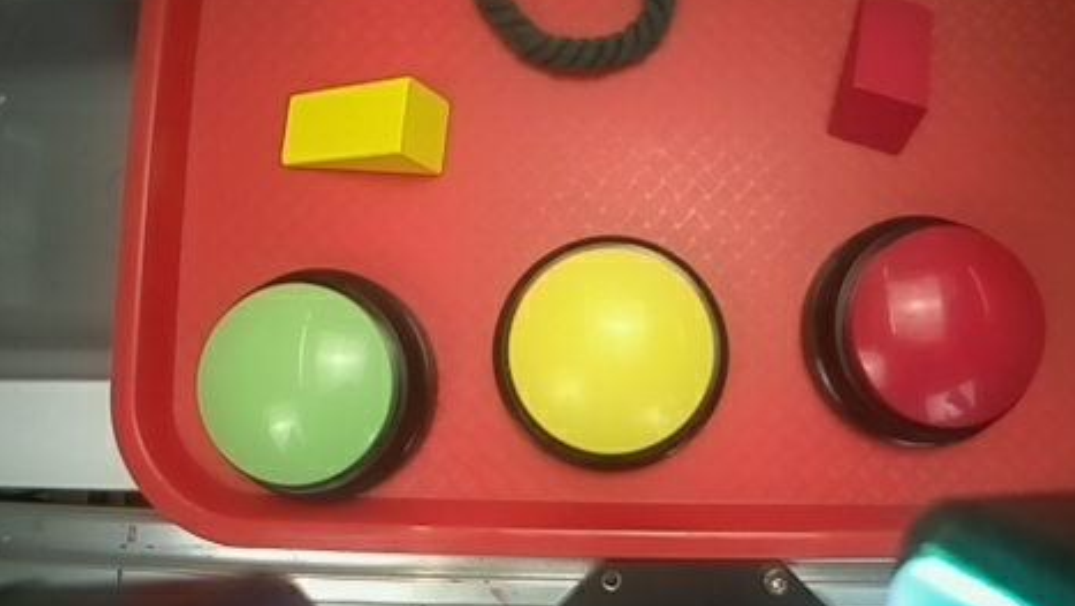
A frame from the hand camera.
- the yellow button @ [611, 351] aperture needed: 7.9 cm
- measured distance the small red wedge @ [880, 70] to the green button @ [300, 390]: 24.3 cm
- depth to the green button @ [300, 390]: 25.6 cm
